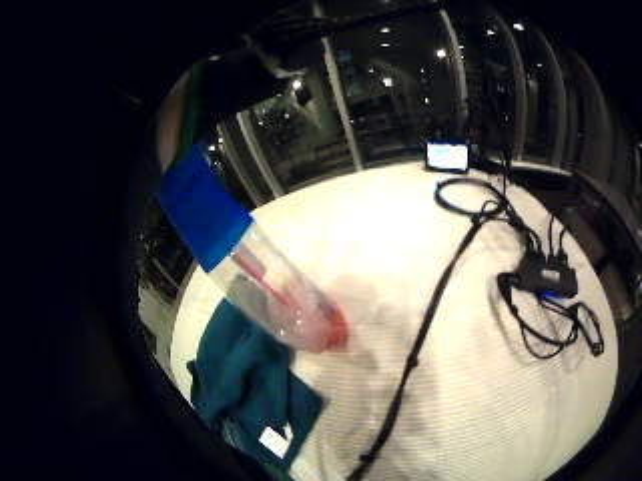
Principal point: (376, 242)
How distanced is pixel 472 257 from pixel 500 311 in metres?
0.087

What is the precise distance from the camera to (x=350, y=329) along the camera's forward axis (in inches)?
7.13

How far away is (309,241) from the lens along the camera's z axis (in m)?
0.315

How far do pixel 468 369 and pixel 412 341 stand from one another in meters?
0.072

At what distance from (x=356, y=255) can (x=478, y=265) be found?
0.185 m

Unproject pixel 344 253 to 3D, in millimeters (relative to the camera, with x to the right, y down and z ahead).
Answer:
(-54, 18, 272)

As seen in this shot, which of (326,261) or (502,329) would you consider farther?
(326,261)

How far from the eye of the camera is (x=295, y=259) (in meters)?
0.289

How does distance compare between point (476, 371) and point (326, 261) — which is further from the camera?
point (326, 261)

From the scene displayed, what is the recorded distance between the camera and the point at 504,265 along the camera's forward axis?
0.183 metres

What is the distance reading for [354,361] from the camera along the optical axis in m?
0.152

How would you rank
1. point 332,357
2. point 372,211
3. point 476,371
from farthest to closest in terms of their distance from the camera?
point 372,211 → point 332,357 → point 476,371

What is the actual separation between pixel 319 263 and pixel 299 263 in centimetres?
4.6

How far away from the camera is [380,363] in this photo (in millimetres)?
144

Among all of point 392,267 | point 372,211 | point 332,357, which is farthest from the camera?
point 372,211

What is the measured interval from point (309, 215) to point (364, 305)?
11.12 inches

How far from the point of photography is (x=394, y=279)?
0.217m

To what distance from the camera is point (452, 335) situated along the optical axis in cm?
15.0

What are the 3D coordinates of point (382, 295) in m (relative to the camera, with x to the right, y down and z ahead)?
(0.007, 0.068, 0.204)

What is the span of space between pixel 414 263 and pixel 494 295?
0.119 m

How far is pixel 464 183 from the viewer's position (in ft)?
1.105

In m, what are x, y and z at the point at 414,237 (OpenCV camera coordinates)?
(0.061, -0.008, 0.261)
